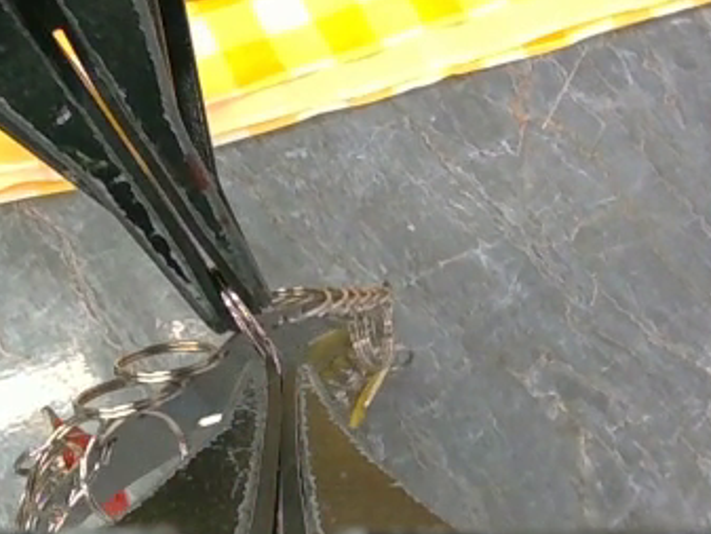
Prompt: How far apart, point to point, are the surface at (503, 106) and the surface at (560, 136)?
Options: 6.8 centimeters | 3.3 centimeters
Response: 3.3 centimeters

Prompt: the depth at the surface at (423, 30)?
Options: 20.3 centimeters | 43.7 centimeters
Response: 43.7 centimeters

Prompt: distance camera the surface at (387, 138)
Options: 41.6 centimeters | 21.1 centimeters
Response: 41.6 centimeters

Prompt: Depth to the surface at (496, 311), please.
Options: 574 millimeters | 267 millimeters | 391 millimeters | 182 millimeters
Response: 391 millimeters

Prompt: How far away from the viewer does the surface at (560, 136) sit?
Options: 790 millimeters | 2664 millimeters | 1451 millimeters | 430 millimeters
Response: 430 millimeters

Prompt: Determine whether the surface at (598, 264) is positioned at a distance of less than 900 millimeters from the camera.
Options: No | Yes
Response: Yes

